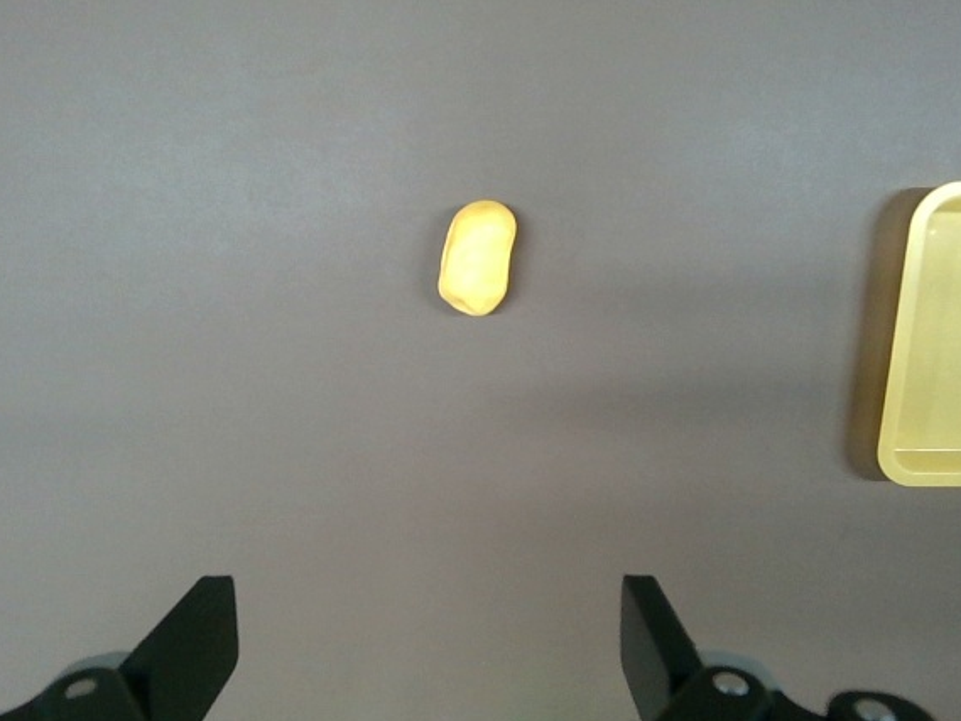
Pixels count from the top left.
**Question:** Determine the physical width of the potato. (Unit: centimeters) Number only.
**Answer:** 5.8

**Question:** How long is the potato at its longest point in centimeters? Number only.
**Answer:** 9.5

